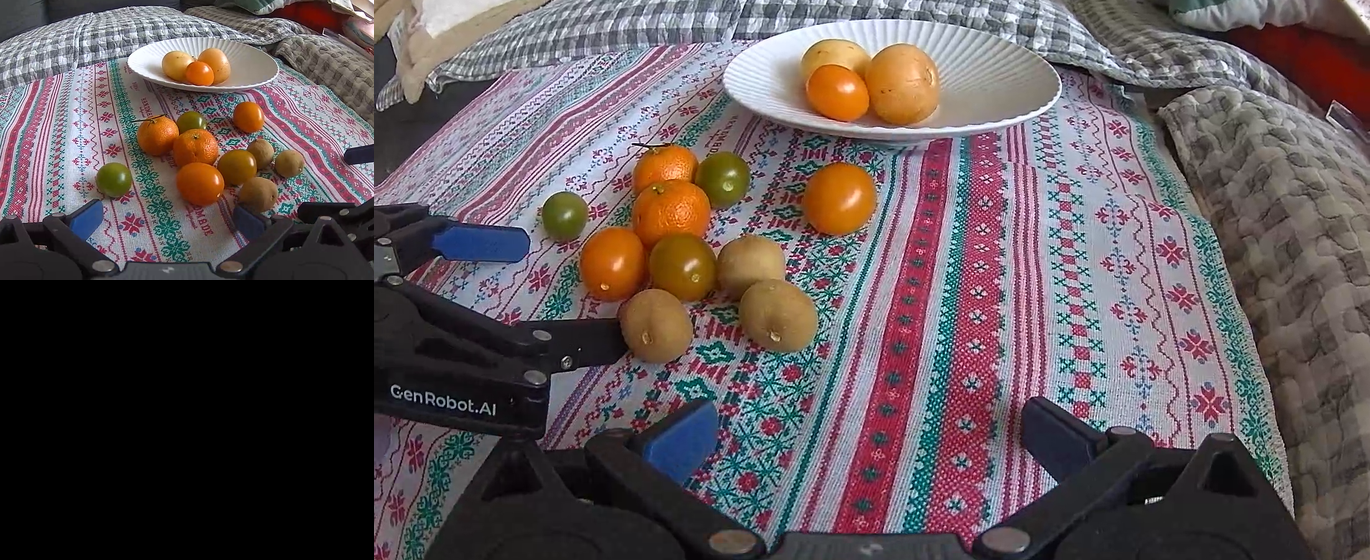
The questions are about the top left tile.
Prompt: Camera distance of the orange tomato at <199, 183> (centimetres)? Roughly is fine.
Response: 15 cm from the camera.

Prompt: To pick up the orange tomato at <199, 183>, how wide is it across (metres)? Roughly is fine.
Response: It measures about 0.04 m.

